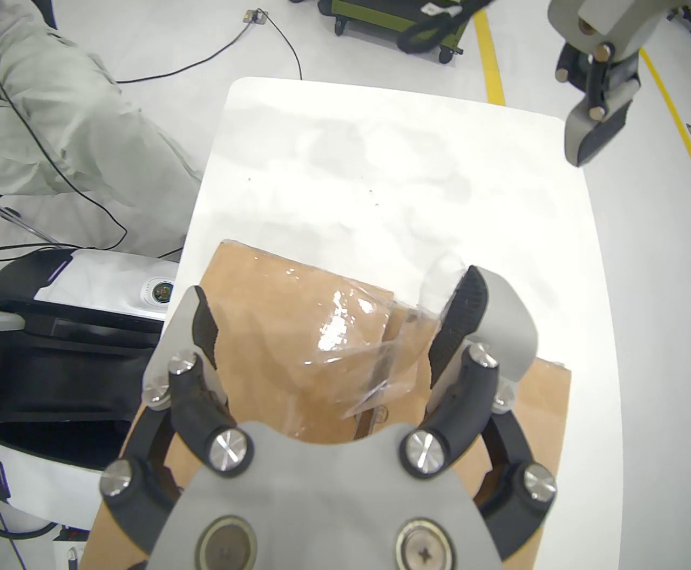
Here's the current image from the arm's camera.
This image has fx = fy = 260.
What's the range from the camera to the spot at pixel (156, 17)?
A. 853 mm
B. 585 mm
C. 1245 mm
C
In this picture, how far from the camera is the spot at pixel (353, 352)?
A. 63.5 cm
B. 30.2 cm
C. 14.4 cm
C
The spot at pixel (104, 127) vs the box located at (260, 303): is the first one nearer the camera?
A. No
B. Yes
A
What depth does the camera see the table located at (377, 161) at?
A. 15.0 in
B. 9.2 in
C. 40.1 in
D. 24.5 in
A
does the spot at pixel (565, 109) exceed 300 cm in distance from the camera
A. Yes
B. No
B
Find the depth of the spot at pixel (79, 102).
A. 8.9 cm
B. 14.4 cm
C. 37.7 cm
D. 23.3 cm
C
